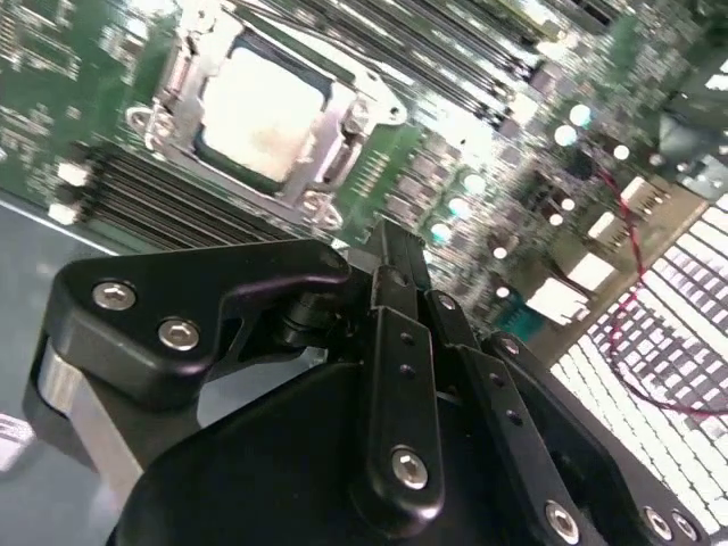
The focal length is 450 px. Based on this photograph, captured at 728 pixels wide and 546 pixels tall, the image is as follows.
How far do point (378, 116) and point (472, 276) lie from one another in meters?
0.093

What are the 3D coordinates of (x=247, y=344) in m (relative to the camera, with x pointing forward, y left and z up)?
(0.105, 0.027, -0.017)

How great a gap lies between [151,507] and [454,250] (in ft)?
0.616

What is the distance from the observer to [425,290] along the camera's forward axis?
0.133 metres

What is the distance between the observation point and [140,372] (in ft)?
0.219

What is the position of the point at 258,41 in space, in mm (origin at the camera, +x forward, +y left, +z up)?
(175, 41, 89)

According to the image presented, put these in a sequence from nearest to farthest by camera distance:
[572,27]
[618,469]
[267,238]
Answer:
[618,469] < [572,27] < [267,238]

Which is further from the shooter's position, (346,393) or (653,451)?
(653,451)

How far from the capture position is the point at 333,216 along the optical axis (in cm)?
21.5

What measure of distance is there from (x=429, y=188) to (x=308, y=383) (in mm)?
143

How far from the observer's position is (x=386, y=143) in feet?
0.649

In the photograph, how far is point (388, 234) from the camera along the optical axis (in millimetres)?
151

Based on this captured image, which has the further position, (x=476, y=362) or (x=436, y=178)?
(x=436, y=178)

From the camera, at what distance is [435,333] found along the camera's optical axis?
0.113m

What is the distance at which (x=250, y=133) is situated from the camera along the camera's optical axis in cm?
18.9

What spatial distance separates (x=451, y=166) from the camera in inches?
7.94

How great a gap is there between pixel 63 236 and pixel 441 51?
0.190m

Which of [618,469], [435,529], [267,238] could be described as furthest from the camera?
[267,238]

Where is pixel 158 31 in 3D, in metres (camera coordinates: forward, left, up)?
(0.178, 0.081, 0.095)

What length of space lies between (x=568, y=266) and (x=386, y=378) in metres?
0.149

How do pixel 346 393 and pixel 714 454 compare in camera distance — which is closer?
pixel 346 393

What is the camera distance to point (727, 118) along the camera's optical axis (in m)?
0.161

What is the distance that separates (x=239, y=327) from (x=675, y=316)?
155mm
